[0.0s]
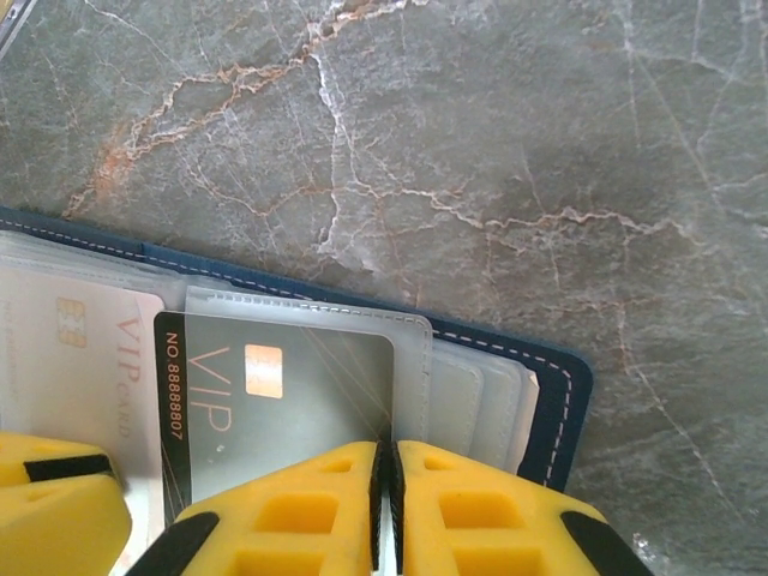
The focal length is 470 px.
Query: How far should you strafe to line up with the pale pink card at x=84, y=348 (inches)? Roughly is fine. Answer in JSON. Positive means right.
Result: {"right_in": -3}
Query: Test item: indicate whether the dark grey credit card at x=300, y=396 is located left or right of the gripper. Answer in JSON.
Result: {"answer": "left"}
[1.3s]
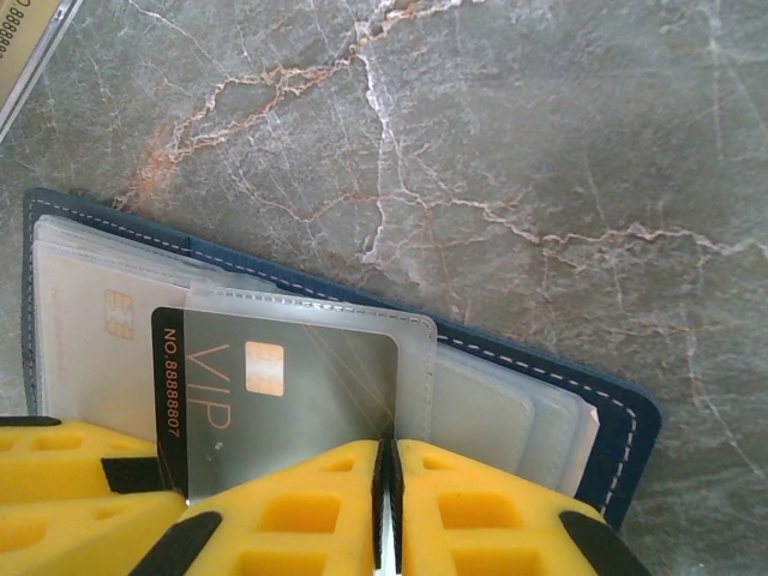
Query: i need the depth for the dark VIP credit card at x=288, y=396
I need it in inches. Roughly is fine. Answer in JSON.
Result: {"answer_in": 4}
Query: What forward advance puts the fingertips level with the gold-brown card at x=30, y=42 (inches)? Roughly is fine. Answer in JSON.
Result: {"answer_in": 3}
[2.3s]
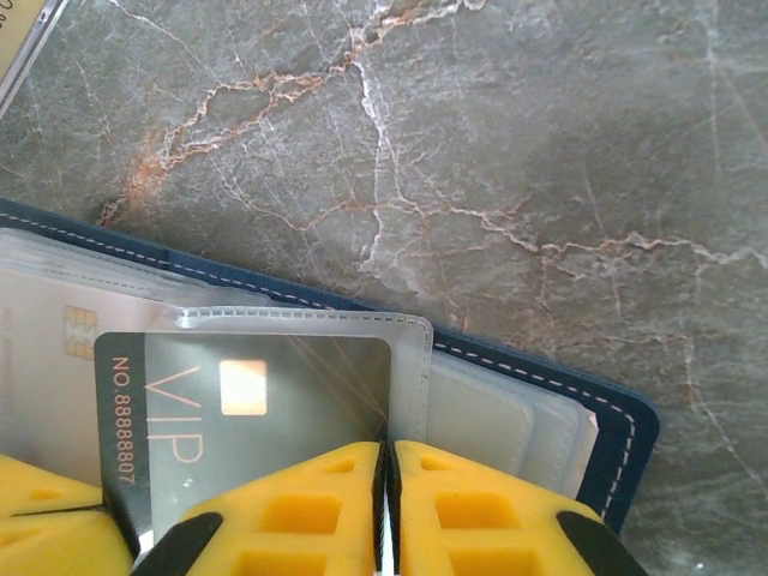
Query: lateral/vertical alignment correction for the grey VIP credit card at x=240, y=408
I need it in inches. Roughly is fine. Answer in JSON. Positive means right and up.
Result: {"right_in": -1, "up_in": 0}
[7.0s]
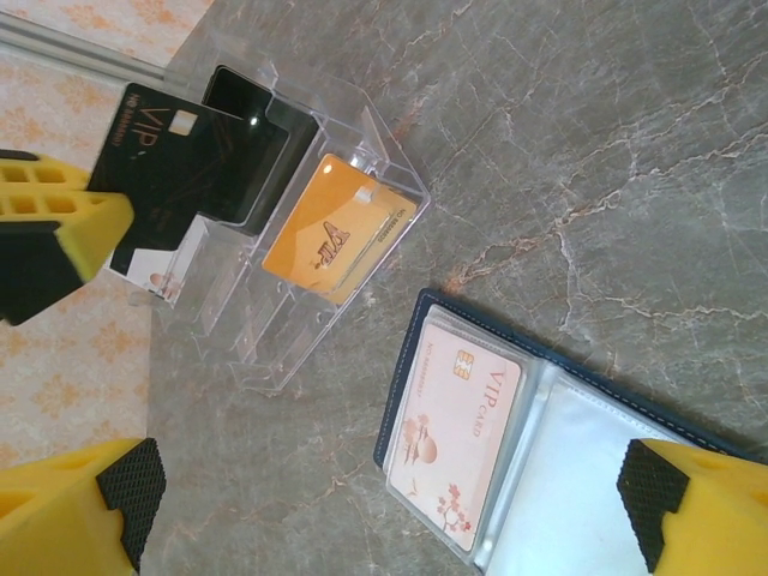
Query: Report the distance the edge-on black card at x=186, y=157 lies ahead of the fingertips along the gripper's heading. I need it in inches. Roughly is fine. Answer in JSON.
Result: {"answer_in": 6}
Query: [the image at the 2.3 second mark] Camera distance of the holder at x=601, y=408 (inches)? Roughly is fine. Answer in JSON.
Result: {"answer_in": 3}
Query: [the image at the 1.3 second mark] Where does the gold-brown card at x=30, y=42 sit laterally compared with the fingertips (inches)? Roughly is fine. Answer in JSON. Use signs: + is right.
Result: {"right_in": -4}
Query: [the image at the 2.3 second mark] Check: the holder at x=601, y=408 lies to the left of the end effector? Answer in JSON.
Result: {"answer": false}
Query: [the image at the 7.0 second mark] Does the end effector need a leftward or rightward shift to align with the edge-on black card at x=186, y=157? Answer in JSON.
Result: {"answer": "left"}
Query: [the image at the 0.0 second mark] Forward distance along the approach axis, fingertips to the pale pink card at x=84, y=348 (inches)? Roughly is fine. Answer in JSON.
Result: {"answer_in": 1}
